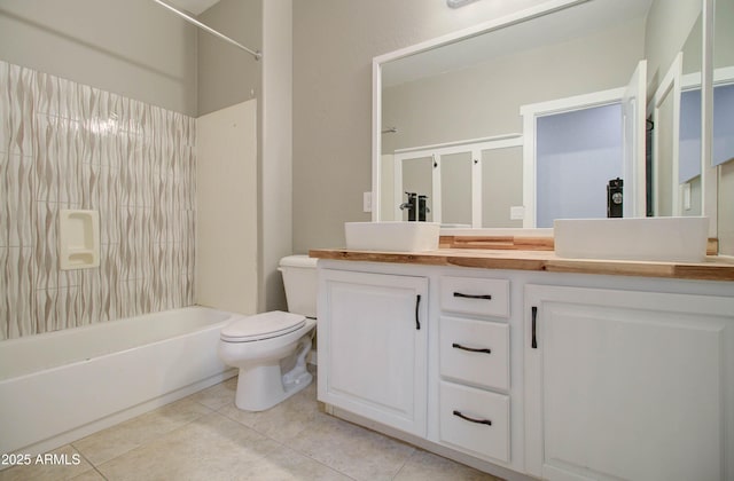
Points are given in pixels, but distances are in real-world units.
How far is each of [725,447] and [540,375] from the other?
422mm

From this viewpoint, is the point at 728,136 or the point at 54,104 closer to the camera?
the point at 728,136

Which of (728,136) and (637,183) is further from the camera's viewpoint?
(637,183)

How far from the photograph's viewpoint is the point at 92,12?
2029 mm

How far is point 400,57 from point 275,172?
1.07 m

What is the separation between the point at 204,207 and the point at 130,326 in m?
0.96

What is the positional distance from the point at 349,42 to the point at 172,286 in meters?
2.12

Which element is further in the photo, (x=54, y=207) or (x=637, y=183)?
(x=54, y=207)

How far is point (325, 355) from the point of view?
152 centimetres

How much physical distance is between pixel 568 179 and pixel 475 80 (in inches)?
26.1

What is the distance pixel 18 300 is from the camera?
1.75m

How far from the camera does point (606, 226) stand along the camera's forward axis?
104cm

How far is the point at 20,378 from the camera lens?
1.27 meters

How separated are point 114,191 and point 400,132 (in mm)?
1879

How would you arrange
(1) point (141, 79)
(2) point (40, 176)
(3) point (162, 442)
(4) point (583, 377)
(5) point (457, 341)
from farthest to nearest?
(1) point (141, 79) → (2) point (40, 176) → (3) point (162, 442) → (5) point (457, 341) → (4) point (583, 377)

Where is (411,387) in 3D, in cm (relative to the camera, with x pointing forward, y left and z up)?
(127, -17, -57)

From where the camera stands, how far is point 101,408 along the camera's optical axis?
148 centimetres

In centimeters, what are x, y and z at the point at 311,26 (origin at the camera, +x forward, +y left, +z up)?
(222, 38, 145)

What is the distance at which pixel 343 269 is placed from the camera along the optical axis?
1.45 metres

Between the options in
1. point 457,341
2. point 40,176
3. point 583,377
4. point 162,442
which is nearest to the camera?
point 583,377

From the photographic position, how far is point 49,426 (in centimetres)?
133

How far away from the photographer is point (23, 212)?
5.78ft

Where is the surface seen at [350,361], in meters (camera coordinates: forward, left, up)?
(1.43, 0.07, -0.53)
